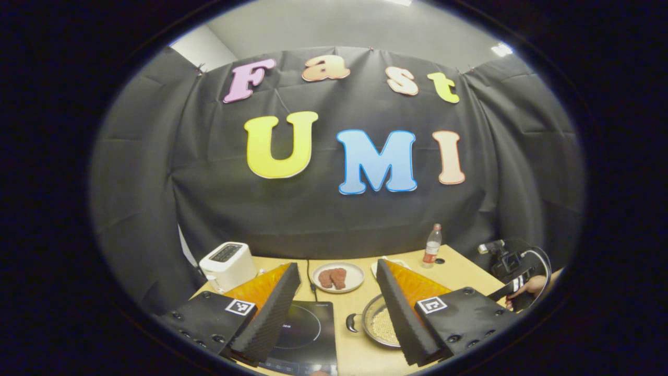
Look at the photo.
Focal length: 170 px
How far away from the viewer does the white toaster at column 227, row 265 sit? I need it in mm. 418 mm.
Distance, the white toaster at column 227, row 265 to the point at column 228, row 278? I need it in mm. 52 mm.
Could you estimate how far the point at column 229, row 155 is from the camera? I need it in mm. 685 mm.
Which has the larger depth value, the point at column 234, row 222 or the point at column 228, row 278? The point at column 234, row 222.
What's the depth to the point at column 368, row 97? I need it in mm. 693 mm.
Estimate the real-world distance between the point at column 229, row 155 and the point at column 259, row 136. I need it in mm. 188 mm.
